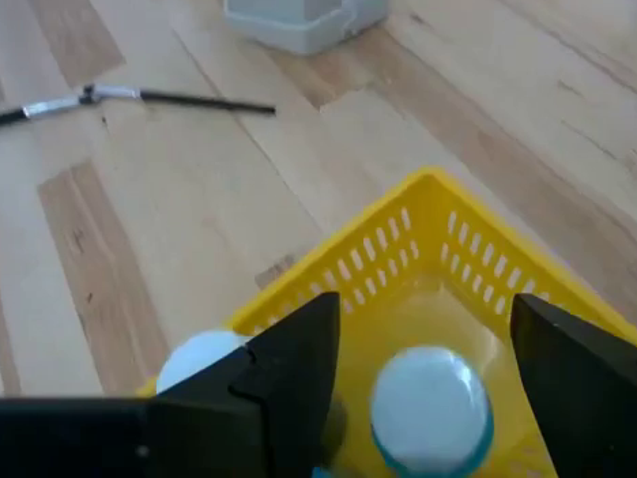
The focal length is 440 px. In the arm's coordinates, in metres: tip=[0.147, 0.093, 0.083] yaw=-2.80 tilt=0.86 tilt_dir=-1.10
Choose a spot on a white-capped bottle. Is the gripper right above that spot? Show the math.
White-capped bottle: pixel (425, 405)
Where the gripper would land: (441, 383)
Offset right in the image ≈ -0.001 m
Offset up in the image ≈ -0.022 m
Image right, in the arm's axes = (cos(yaw), sin(yaw)) = (cos(-2.80), sin(-2.80)) = (-0.942, -0.335)
Image up, in the arm's axes = (-sin(yaw), cos(yaw)) = (0.335, -0.942)
Move = offset right × image right + offset up × image up = -0.001 × (-0.942, -0.335) + (-0.022) × (0.335, -0.942) = (-0.006, 0.021) m
Goal = tip + move = (0.147, 0.093) + (-0.006, 0.021) = (0.141, 0.114) m
Length of the move = √((-0.006)² + 0.021²) = 0.022 m
Lined up (within 0.02 m)? 0.022 ≥ 0.02, so no
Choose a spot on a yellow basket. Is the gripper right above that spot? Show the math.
Yellow basket: pixel (399, 240)
Where the gripper would land: (441, 383)
Offset right in the image ≈ -0.015 m
Offset up in the image ≈ 0.055 m
Image right, in the arm's axes = (cos(yaw), sin(yaw)) = (cos(-2.80), sin(-2.80)) = (-0.942, -0.335)
Image up, in the arm's axes = (-sin(yaw), cos(yaw)) = (0.335, -0.942)
Move = offset right × image right + offset up × image up = -0.015 × (-0.942, -0.335) + 0.055 × (0.335, -0.942) = (0.033, -0.047) m
Goal = tip + move = (0.147, 0.093) + (0.033, -0.047) = (0.180, 0.046) m
Length of the move = √(0.033² + (-0.047)²) = 0.057 m
Lined up (within 0.02 m)? 0.057 ≥ 0.02, so no
